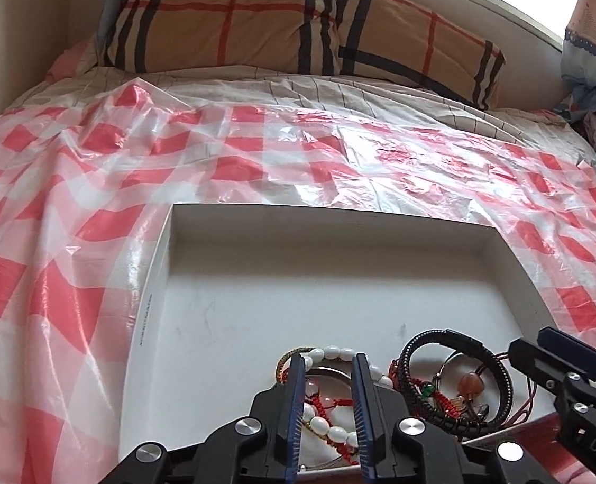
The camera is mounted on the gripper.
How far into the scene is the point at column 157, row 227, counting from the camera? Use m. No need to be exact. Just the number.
0.26
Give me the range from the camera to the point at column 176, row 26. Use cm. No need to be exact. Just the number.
65
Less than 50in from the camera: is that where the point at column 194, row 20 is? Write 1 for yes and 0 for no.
1
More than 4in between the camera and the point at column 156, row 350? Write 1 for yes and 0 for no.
1
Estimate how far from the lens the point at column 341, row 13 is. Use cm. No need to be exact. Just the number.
76
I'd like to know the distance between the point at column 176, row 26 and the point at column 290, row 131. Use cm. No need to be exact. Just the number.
50
